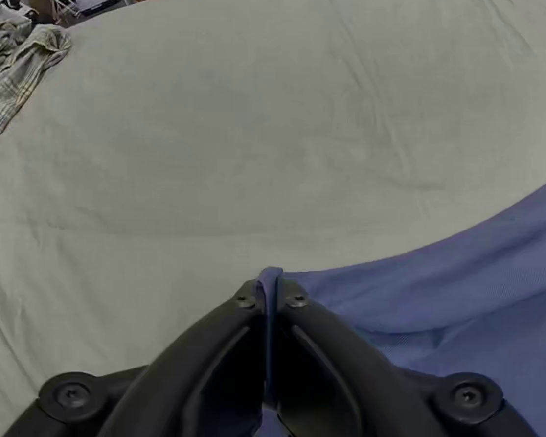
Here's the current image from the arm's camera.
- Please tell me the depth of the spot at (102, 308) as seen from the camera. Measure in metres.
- Roughly 0.169 metres
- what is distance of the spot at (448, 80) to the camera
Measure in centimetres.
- Roughly 21.9 centimetres
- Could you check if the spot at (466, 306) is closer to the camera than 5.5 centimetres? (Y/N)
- N
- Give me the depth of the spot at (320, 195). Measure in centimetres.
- Roughly 18.7 centimetres
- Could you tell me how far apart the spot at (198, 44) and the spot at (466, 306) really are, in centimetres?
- Roughly 39.1 centimetres
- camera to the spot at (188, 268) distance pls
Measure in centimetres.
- Roughly 17.7 centimetres
